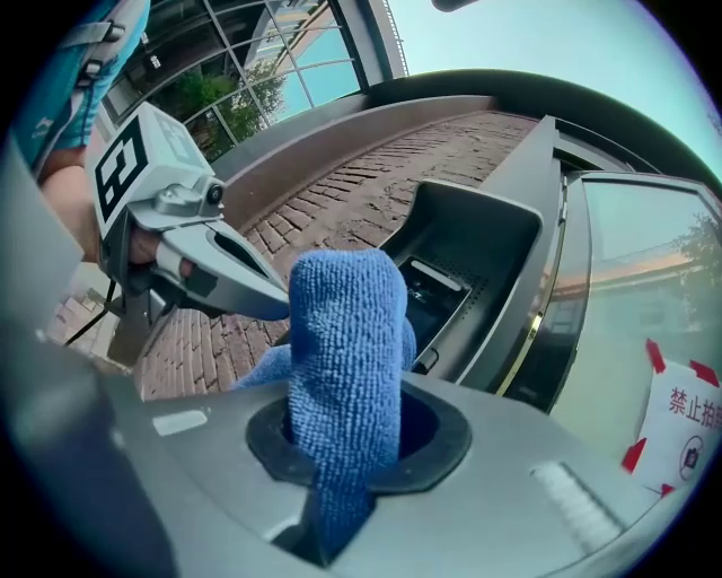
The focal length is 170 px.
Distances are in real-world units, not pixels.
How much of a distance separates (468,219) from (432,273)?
0.239 feet

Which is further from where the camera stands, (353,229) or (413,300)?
(353,229)

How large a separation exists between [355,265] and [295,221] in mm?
653

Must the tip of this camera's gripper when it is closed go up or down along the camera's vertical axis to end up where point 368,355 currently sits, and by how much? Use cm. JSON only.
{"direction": "up", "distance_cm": 2.8}

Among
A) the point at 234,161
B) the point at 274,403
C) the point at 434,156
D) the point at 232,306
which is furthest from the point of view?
the point at 234,161

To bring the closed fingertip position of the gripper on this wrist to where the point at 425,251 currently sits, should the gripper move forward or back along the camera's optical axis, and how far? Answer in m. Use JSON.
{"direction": "forward", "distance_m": 0.097}

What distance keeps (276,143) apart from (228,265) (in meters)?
3.925

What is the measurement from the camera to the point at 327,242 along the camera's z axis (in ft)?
1.567

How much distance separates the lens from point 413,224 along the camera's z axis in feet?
0.646

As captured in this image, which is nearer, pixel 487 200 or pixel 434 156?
pixel 487 200

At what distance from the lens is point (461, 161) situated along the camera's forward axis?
22.66 inches

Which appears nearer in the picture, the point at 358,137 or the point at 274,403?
the point at 274,403

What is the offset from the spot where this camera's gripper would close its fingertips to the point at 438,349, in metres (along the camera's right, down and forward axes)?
(0.070, 0.002, 0.026)

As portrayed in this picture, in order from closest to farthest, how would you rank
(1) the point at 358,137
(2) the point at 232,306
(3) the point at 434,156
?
1. (2) the point at 232,306
2. (3) the point at 434,156
3. (1) the point at 358,137

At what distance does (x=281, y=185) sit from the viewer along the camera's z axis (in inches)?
29.47

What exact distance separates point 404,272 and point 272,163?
2.975 ft

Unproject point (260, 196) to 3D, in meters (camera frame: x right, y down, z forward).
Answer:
(-0.511, -0.434, 0.715)

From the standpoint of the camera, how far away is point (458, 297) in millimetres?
136

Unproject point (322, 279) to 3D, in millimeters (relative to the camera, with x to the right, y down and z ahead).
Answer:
(-16, -2, 63)

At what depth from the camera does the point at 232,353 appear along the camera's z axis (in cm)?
35.6

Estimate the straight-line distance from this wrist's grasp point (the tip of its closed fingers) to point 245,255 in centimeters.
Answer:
13.0

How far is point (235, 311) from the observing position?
0.339ft

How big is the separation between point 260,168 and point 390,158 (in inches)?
25.33

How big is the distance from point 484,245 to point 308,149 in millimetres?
969

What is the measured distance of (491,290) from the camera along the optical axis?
14.9cm

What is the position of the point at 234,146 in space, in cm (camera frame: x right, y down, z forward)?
(-245.3, -262.8, 223.0)

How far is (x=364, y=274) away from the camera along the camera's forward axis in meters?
0.065
